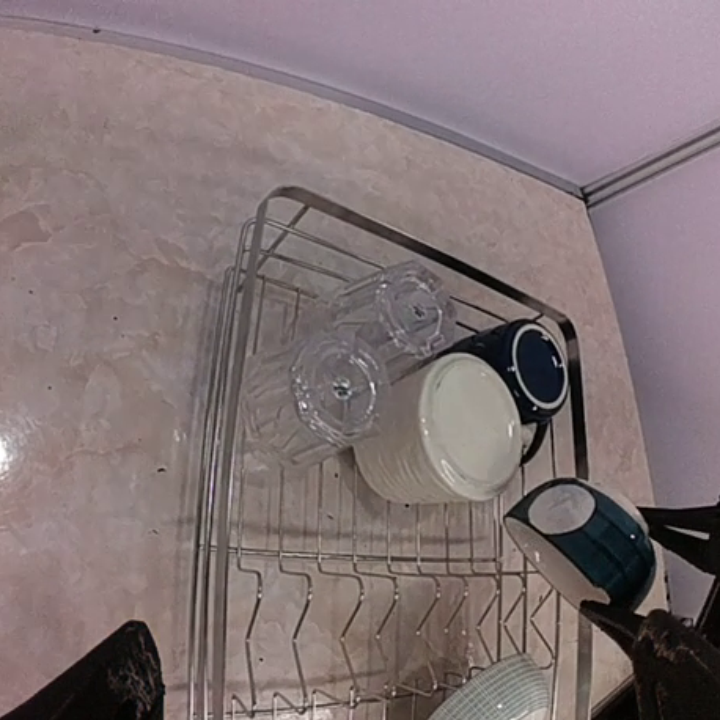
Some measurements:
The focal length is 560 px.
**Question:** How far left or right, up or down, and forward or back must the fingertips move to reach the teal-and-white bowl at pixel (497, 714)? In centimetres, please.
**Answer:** 7.4 cm to the right, 26.4 cm down and 13.1 cm forward

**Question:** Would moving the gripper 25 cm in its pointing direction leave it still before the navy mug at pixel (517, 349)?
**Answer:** Yes

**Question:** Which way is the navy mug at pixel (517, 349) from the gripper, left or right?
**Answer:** Right

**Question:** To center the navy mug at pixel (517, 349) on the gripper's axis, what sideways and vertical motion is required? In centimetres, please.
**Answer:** 9.9 cm to the right and 7.5 cm down

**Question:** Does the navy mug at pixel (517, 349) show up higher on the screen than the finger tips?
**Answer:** Yes

